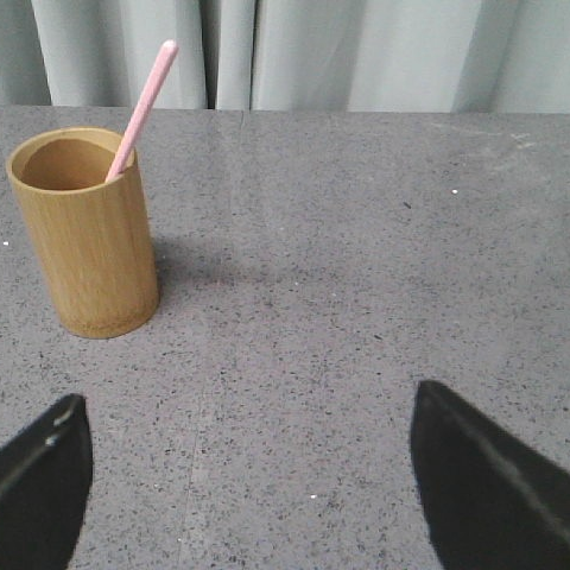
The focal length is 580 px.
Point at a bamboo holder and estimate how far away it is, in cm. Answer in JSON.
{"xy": [86, 220], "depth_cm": 35.0}
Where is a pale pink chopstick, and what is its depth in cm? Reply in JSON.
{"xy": [168, 52], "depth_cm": 28.8}
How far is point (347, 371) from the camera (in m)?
0.402
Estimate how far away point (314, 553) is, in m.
0.312
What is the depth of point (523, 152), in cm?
61.2
